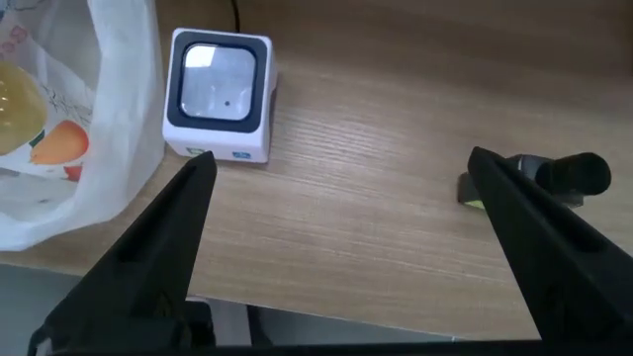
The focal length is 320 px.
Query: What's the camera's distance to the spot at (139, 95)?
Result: About 0.30 m.
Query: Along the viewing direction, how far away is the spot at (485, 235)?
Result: About 0.36 m.
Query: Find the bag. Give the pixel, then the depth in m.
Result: (99, 148), 0.27 m
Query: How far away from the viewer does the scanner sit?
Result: About 0.30 m.
